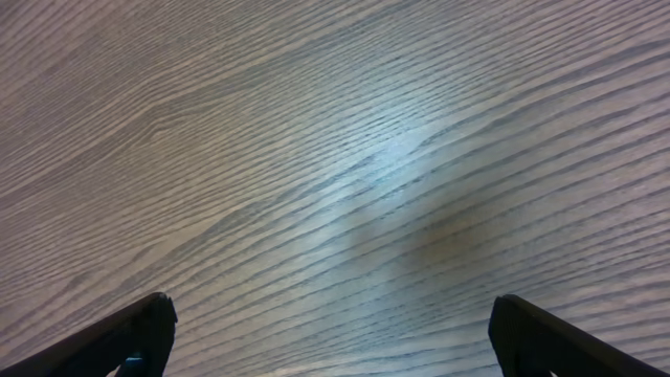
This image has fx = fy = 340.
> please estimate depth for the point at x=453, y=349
I'd estimate 22 cm.
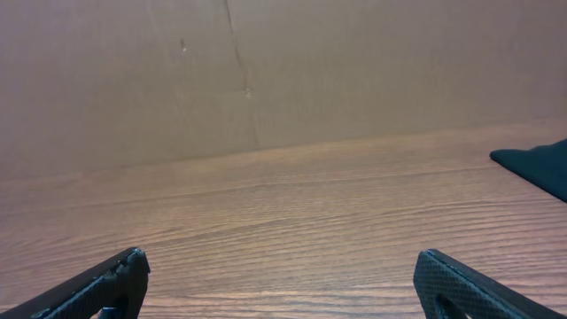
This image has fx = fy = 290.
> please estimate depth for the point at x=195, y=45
I'd estimate 55 cm.
